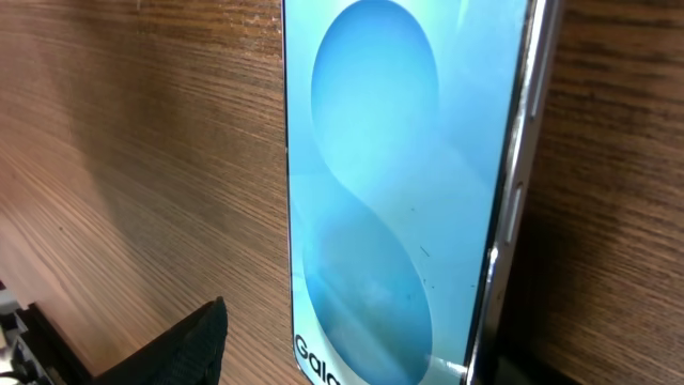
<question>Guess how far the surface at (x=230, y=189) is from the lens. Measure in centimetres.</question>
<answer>Around 13.9 cm</answer>
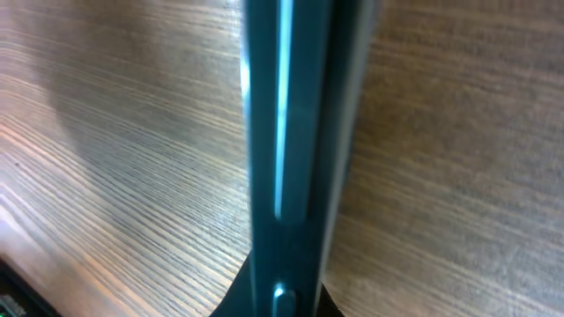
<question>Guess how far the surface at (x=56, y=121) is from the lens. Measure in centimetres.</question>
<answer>Around 20.5 cm</answer>
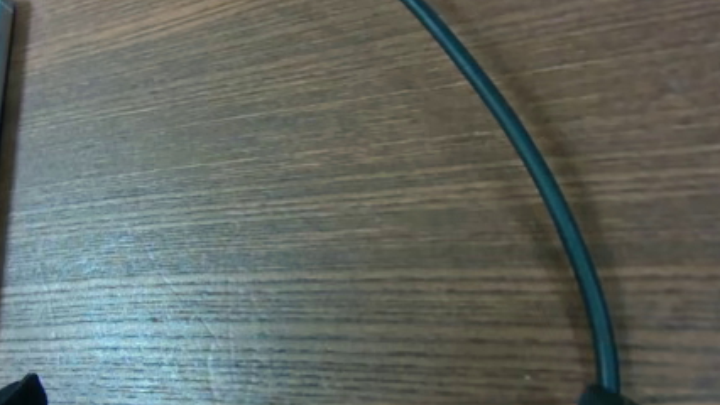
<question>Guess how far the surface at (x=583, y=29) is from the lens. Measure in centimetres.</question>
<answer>Around 13.8 cm</answer>
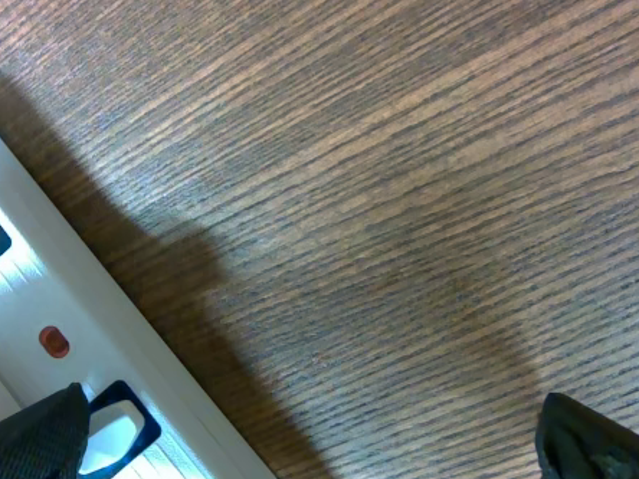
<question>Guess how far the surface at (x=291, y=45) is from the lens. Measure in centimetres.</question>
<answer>Around 10.2 cm</answer>
